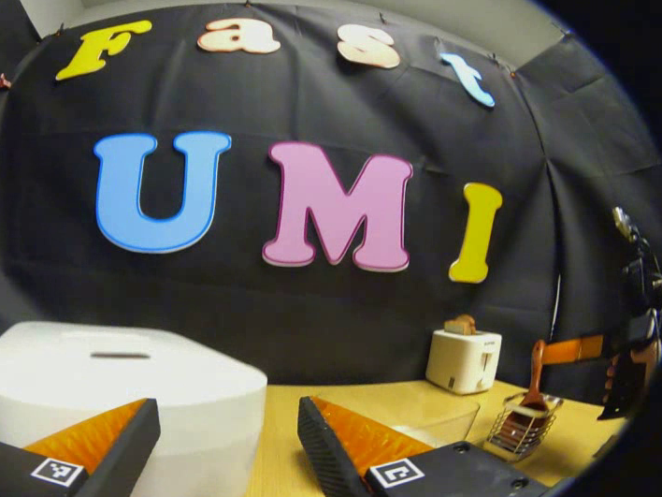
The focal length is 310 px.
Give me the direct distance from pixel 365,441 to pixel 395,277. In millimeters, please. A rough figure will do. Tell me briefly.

roughly 630 mm

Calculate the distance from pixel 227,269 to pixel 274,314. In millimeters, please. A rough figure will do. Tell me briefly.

About 159 mm apart.

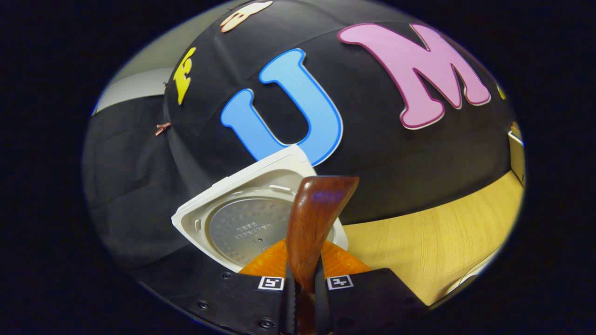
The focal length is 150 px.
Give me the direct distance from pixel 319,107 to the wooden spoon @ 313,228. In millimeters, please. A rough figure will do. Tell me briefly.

roughly 289 mm

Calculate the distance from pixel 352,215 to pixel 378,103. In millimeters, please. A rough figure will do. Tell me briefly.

About 425 mm apart.

